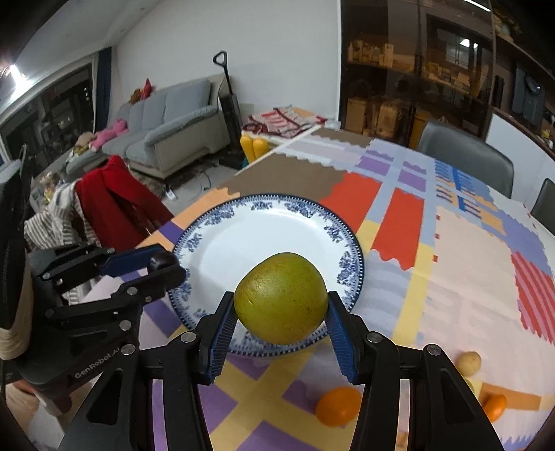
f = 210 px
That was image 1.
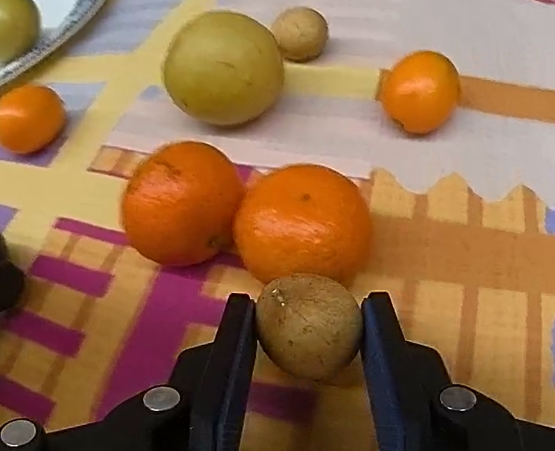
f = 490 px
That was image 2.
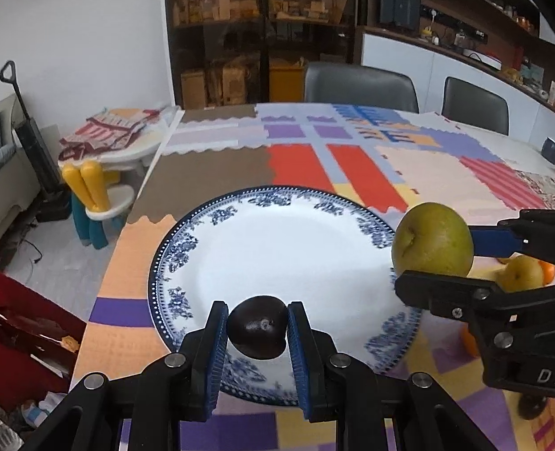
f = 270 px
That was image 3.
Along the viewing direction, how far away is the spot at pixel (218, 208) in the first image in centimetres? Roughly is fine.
29 centimetres.
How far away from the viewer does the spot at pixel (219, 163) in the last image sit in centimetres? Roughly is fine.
37 centimetres.
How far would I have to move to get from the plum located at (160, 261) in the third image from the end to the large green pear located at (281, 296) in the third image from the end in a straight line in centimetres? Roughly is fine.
11 centimetres.
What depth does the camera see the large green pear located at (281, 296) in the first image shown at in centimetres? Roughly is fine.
9 centimetres.
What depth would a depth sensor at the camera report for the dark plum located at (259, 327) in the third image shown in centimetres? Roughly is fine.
10 centimetres.
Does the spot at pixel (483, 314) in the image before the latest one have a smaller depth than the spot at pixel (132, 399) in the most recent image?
Nope.
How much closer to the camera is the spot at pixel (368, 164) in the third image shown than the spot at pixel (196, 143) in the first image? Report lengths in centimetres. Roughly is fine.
131 centimetres.
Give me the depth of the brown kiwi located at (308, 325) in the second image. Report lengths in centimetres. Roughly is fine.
11 centimetres.
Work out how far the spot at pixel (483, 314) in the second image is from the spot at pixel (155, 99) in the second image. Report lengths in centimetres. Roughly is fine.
18 centimetres.
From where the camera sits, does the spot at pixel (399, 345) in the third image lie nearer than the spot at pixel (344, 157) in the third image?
Yep.
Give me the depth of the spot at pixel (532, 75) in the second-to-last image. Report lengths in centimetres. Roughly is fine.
21 centimetres.
